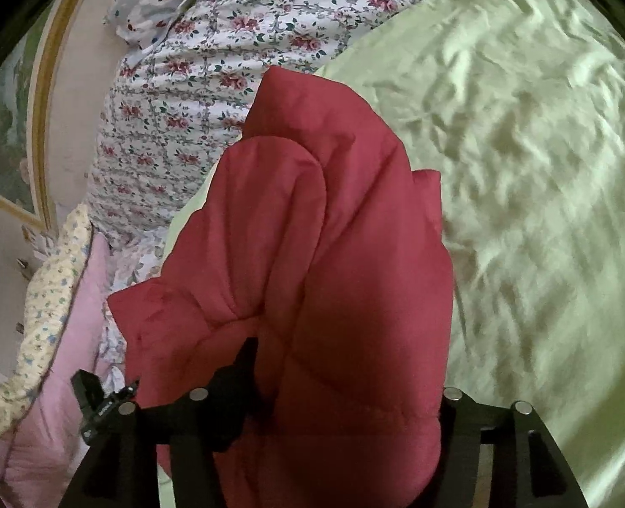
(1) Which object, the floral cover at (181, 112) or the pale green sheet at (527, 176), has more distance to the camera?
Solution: floral cover
